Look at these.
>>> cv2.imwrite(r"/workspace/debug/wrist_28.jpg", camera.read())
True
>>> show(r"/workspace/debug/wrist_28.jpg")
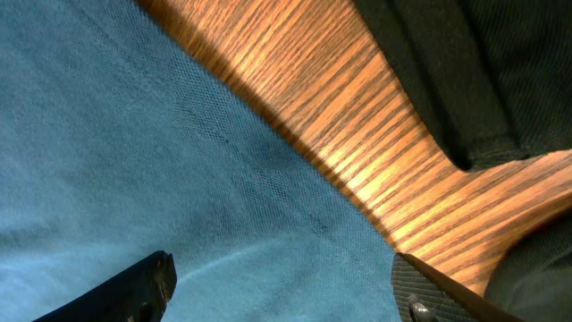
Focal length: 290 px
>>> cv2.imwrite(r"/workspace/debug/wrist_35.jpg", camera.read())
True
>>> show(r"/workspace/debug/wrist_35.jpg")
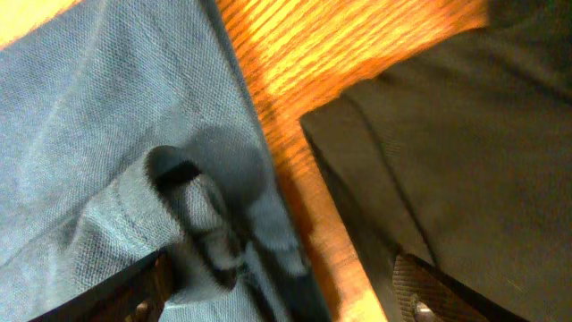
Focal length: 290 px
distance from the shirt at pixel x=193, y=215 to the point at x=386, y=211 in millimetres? Roughly 63mm.
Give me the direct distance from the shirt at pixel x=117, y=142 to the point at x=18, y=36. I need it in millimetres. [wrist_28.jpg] My estimate is 51mm.
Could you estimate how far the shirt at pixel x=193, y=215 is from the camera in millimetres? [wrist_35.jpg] Roughly 92mm.
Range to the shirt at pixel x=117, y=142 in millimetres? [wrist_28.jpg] The depth is 127mm.
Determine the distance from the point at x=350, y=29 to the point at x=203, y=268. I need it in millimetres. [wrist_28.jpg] It's about 137mm.
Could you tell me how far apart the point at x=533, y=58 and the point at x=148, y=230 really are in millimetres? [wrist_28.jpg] It comes to 166mm.
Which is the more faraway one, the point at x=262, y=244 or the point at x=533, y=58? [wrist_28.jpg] the point at x=262, y=244
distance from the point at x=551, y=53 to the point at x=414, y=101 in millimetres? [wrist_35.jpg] Roughly 40mm.
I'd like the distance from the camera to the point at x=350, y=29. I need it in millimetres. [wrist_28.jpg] 90mm or so.
